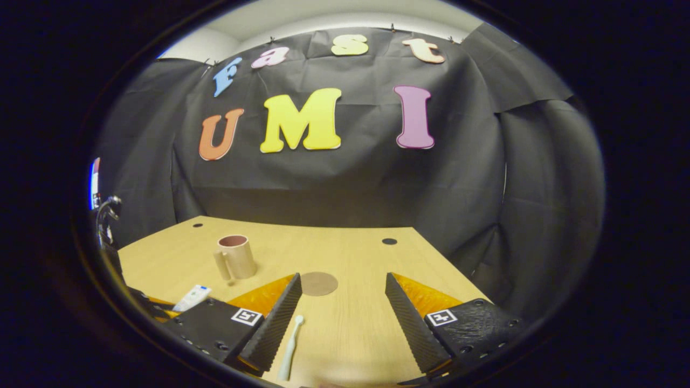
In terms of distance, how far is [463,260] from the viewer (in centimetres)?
62.3

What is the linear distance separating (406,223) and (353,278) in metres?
0.401

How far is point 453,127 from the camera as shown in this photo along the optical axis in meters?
0.544

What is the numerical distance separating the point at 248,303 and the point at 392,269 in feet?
1.172

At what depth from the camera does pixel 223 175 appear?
68.7 centimetres

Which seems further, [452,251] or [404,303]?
[452,251]

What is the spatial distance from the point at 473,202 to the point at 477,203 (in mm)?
26

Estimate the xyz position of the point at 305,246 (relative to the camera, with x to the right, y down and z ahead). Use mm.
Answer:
(-128, 165, 502)

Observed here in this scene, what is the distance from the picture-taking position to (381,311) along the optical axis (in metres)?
0.233

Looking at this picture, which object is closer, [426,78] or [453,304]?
[453,304]

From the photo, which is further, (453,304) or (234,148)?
(234,148)

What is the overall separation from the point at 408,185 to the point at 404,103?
0.371 meters

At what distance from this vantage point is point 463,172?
0.571m

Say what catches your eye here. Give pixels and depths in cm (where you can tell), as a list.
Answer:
- coaster (318, 283): 31.4 cm
- toothbrush (291, 347)

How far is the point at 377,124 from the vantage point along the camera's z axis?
0.589 metres

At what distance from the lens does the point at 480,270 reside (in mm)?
582

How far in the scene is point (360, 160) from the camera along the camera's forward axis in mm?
622

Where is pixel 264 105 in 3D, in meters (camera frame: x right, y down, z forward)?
(-0.392, -0.505, 0.646)
